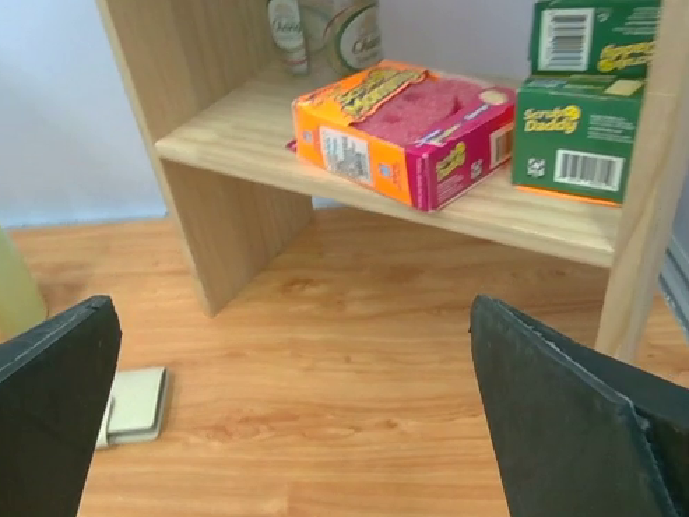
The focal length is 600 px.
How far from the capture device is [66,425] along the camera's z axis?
0.111 meters

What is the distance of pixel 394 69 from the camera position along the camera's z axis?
0.466 m

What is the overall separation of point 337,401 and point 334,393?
0.010m

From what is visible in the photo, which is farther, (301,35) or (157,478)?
(301,35)

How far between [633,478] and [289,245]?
25.83 inches

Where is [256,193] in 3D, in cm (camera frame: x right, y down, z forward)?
(-9.7, -7.1, 64.7)

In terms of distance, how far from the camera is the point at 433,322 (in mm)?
603

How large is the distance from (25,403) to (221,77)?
0.509m

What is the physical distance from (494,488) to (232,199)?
360mm

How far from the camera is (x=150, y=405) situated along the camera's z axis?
53.1cm

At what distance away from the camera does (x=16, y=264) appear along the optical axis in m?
0.613

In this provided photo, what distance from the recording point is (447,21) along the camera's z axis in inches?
25.73

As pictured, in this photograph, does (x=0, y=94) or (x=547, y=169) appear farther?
(x=0, y=94)

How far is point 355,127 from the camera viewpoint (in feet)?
1.305

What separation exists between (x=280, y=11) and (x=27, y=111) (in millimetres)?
409

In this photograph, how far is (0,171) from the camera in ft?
2.622

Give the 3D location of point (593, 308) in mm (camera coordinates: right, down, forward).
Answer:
(237, 47, 598)

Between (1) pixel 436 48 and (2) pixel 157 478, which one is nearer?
(2) pixel 157 478

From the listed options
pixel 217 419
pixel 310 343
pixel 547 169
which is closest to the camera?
pixel 547 169

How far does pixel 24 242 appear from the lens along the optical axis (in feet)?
2.613

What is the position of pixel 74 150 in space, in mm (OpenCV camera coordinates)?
(-365, -146, 775)

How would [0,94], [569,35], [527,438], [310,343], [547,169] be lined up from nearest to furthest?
[527,438]
[569,35]
[547,169]
[310,343]
[0,94]

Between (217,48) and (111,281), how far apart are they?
1.063ft
